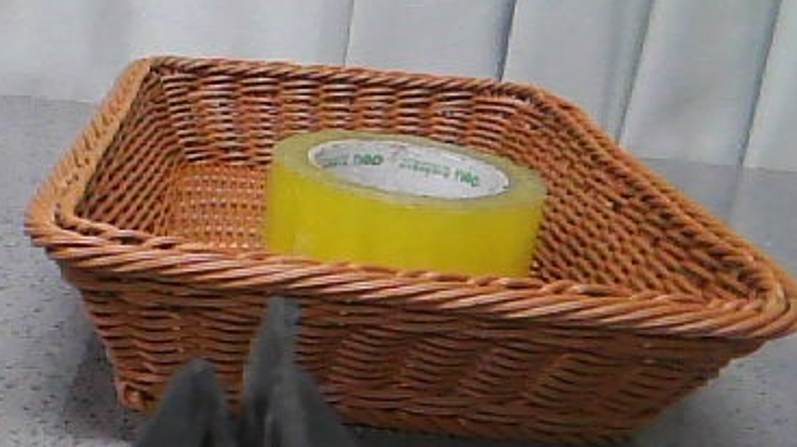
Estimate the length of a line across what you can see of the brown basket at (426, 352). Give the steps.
Actual span ≈ 23.9 cm
Edge pixels: (27, 221), (795, 281)
Span in pixels = √((795 − 27)² + (281 − 221)²) = 770 px
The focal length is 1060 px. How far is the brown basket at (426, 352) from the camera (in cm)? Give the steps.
Distance = focal length × actual span ÷ span in pixels = 1060 × 23.9 ÷ 770 = 32.9 cm
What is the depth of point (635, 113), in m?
0.79
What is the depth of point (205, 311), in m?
0.31
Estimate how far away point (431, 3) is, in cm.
76.3
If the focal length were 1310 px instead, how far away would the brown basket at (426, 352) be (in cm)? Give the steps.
Distance = focal length × actual span ÷ span in pixels = 1310 × 23.9 ÷ 770 = 40.7 cm
